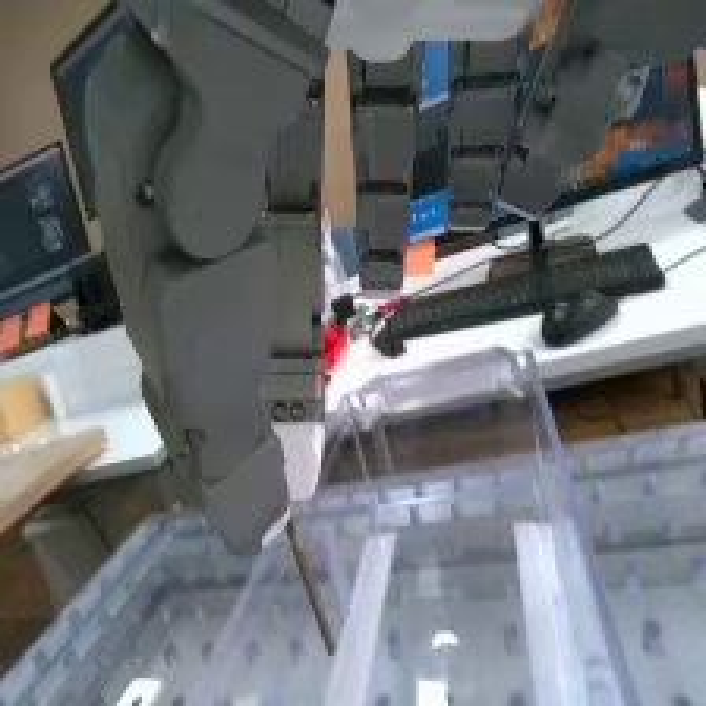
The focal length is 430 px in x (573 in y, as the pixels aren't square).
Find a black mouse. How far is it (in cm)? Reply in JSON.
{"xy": [568, 319], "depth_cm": 52.9}
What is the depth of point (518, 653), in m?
0.164
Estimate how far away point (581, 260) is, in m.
0.739
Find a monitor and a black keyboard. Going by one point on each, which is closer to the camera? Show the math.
Monitor: at (42, 228), depth ≈ 136.6 cm
Black keyboard: at (628, 269), depth ≈ 63.2 cm
Comparison: 63.2 < 136.6
Closer: black keyboard
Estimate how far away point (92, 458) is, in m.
0.742
